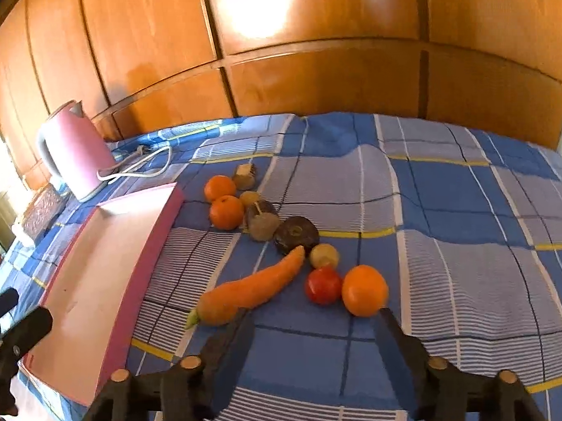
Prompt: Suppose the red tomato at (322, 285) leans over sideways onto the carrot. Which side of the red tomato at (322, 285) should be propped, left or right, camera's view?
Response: left

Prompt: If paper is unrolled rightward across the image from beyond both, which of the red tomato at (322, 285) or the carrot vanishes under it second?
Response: the red tomato

